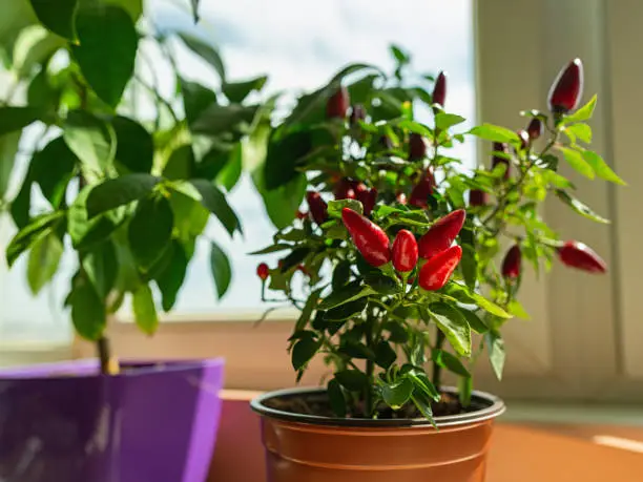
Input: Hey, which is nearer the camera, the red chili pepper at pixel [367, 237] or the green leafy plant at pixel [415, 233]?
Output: The red chili pepper
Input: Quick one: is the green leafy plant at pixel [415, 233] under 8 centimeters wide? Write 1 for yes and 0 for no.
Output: 0
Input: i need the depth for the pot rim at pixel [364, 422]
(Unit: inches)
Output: Approximately 20.2 inches
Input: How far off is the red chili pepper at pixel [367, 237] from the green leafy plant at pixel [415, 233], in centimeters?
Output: Approximately 7.4 centimeters
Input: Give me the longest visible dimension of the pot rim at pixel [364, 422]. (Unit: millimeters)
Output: Approximately 124 millimeters
